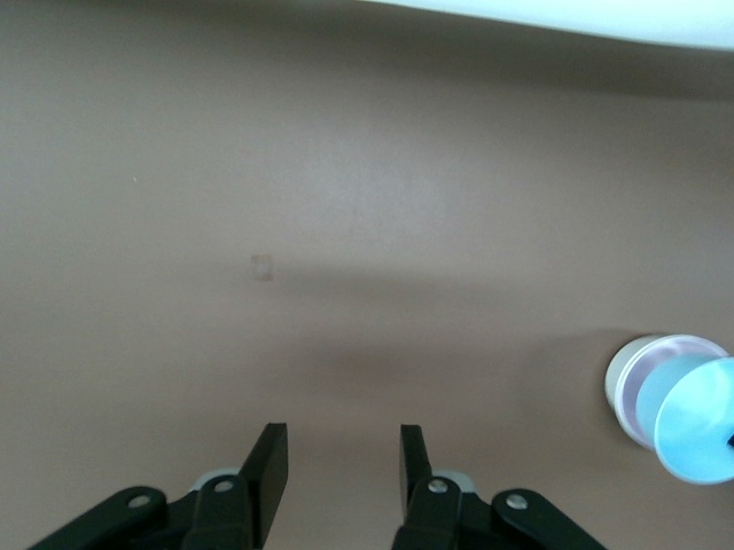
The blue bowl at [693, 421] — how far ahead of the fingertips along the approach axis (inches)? 8.6
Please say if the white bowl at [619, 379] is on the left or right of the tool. right
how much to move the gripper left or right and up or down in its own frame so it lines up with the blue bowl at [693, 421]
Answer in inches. right: 11.6 and down: 3.2
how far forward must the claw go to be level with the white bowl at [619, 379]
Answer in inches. 10.9
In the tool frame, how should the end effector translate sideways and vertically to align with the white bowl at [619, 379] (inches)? right: 10.3 and down: 2.5
